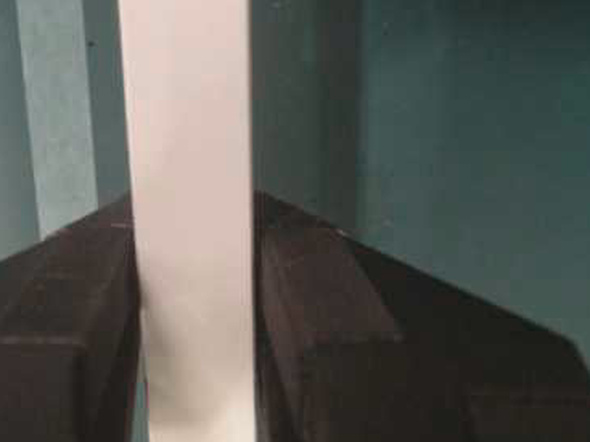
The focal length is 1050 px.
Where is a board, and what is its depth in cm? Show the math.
Location: (179, 7)
Endpoints: (127, 143), (251, 140)
Size in the image = sqrt((251 - 127)**2 + (143 - 140)**2) = 124 px
Real size ~ 1.5 cm
Depth = focal length * real size / size in the image = 1050 * 1.5 / 124 = 12.7 cm
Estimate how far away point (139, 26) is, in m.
0.12
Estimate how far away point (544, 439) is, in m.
0.08
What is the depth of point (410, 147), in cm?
20.1
